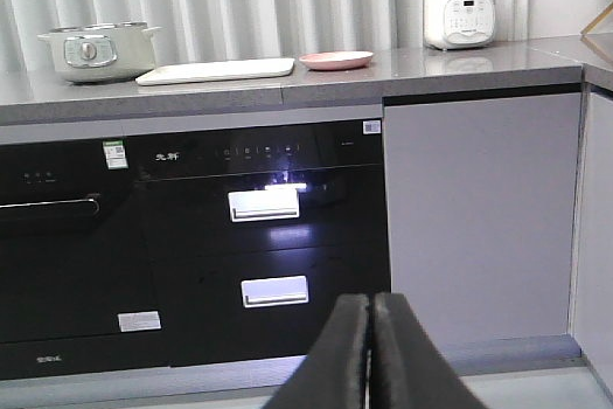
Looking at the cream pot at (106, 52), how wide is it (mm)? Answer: 132 millimetres
